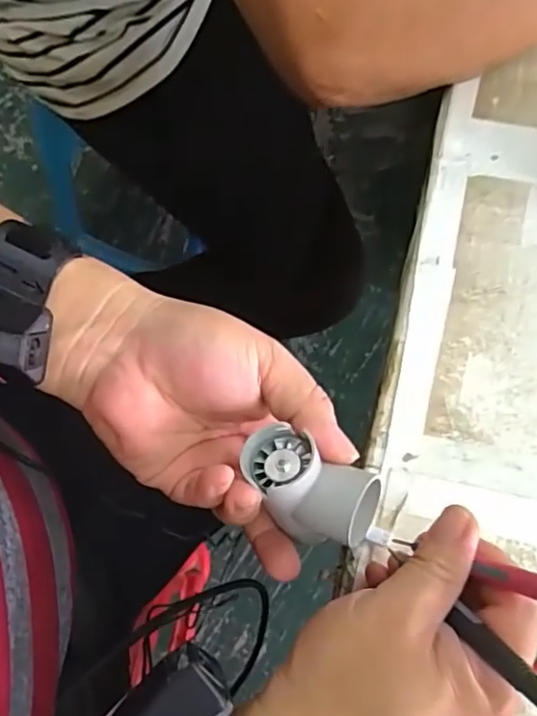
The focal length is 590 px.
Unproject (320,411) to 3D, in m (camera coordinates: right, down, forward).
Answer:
(0.022, 0.028, 0.274)

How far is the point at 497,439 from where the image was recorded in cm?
34.5

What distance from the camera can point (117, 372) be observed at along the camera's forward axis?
26.9cm

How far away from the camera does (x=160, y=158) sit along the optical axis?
2.418 feet

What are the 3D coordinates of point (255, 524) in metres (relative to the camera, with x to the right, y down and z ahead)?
(-0.008, 0.091, 0.302)

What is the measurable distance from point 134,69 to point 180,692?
0.551 m

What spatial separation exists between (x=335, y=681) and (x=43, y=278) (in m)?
0.212

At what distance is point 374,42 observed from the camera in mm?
389

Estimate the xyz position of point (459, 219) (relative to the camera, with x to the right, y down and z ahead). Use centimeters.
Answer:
(10.9, -7.3, 39.3)

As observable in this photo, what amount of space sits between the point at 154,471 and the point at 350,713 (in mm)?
140

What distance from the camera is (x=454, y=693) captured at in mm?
215

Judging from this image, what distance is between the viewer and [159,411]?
272 mm

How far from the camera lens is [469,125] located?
1.372ft

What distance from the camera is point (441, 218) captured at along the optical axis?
393mm

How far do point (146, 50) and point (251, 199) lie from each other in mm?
202

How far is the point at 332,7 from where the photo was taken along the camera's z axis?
0.379m
